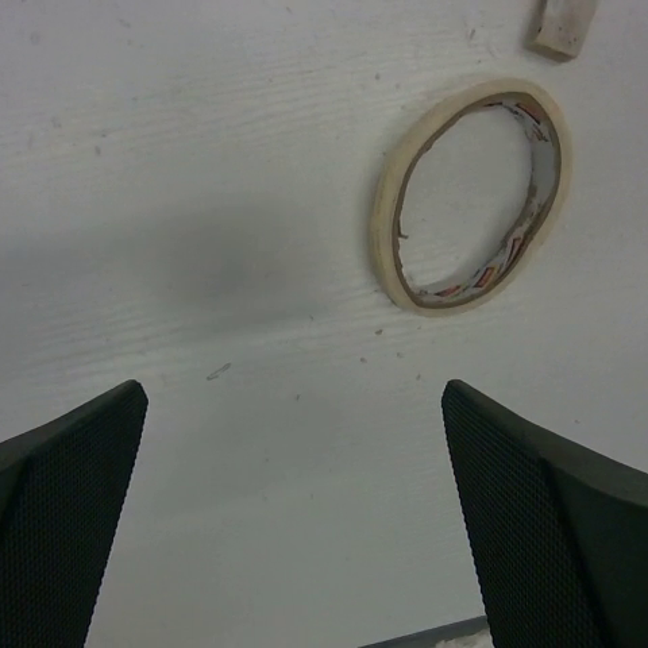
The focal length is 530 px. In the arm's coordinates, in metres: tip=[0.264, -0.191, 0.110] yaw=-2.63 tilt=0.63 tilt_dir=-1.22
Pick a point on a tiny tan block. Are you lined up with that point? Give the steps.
Tiny tan block: at (560, 33)
Going straight down, the gripper lands at: (270, 334)
Offset right in the picture: about 0.120 m
Offset up in the picture: about 0.129 m
Picture right, in the arm's axes = (cos(yaw), sin(yaw)) = (cos(-2.63), sin(-2.63)) = (-0.872, -0.490)
Picture up, in the arm's axes = (-sin(yaw), cos(yaw)) = (0.490, -0.872)
Move = offset right * picture right + offset up * picture up = 0.120 * (-0.872, -0.490) + 0.129 * (0.490, -0.872) = (-0.041, -0.171) m
Target = tip + move = (0.264, -0.191) + (-0.041, -0.171) = (0.223, -0.362) m
Length of the move = sqrt((-0.041)^2 + (-0.171)^2) = 0.176 m
Lined up (within 0.02 m)? 0.176 >= 0.02, so no
